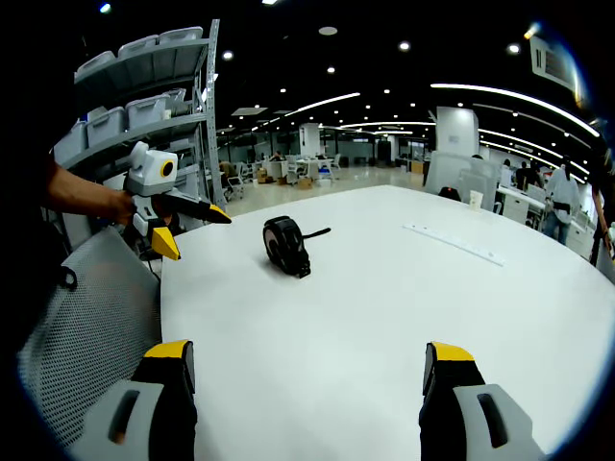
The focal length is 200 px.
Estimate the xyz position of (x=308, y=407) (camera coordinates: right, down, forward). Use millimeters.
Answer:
(-2, 144, 138)

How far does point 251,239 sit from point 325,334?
1.083ft

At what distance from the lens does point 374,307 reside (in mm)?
252

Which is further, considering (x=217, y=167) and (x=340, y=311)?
(x=217, y=167)

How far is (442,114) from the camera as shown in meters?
3.369

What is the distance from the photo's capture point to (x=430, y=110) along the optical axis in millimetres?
3776

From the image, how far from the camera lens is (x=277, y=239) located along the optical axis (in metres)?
0.335

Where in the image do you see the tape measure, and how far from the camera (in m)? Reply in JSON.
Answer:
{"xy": [285, 245], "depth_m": 0.323}

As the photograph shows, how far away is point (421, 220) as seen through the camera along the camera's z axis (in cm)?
53.3

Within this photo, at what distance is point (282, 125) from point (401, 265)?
627.9cm

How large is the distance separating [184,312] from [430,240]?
0.511m

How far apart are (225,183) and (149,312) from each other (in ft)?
15.190

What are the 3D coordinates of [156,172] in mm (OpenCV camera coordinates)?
(-220, -103, 213)

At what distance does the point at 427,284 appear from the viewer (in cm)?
28.1

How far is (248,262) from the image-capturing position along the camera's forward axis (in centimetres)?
38.0

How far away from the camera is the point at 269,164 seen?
17.167 ft

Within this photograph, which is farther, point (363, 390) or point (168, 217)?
point (168, 217)

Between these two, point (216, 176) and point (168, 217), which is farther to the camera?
point (216, 176)
